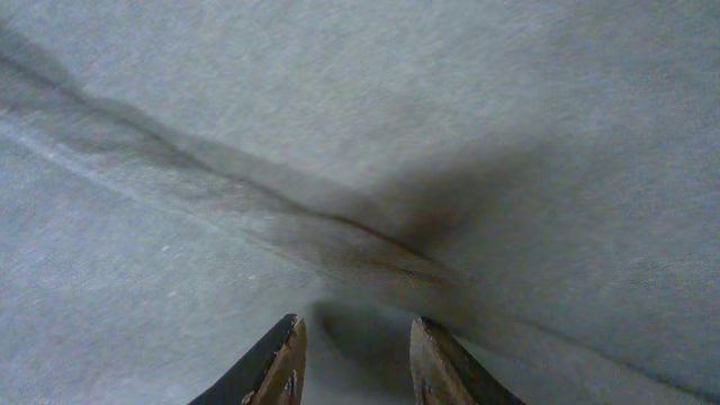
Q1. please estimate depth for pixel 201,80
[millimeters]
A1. ~131 millimeters

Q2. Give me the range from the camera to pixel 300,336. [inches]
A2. ~3.8 inches

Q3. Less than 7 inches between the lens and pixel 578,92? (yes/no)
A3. yes

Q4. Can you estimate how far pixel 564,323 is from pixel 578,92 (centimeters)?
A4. ~6.9 centimeters

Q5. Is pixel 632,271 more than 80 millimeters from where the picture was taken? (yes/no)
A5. yes

